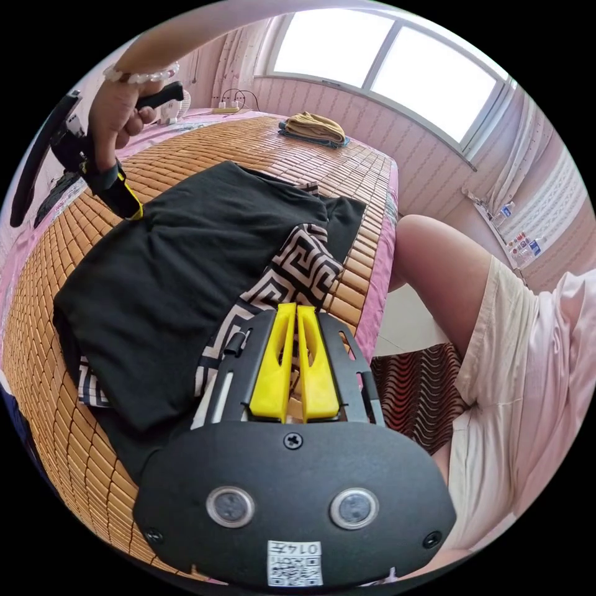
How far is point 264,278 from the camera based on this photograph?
199 millimetres

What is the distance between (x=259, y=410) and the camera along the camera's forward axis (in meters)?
0.059

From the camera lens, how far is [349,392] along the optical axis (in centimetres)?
6.6

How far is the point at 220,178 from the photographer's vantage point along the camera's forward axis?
0.893ft

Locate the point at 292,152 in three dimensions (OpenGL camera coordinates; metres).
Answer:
(-0.023, 0.478, -0.429)

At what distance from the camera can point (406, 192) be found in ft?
4.452

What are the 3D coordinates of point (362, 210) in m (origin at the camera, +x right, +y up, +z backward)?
(0.135, 0.200, -0.331)

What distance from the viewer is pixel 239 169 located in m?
0.290

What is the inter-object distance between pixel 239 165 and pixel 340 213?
0.866 feet

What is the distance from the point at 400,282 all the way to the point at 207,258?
1.568 ft

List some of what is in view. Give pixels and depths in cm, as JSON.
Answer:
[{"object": "black long-sleeved shirt", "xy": [186, 261], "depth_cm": 19.0}]

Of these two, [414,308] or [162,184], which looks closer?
[162,184]

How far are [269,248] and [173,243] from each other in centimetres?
13.7

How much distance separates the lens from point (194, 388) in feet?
0.445

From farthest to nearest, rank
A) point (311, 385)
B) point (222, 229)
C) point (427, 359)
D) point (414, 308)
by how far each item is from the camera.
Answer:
point (414, 308)
point (427, 359)
point (222, 229)
point (311, 385)

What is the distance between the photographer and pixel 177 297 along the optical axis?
16.9 centimetres

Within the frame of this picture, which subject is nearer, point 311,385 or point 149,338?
point 311,385

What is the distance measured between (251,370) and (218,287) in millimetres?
142
